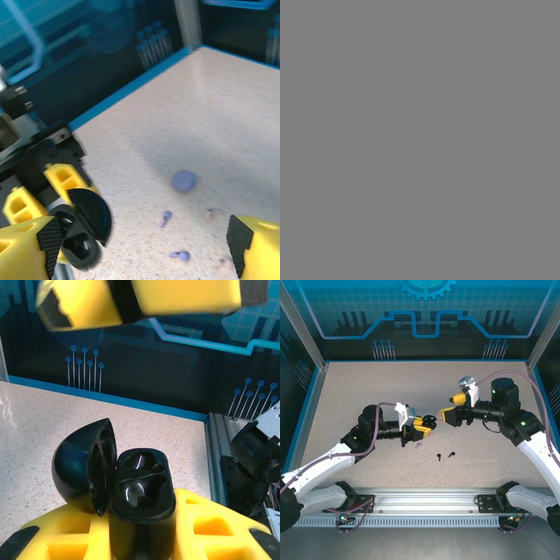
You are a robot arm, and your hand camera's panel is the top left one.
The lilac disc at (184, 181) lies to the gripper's right.
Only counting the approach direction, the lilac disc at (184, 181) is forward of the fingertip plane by 12.5 inches.
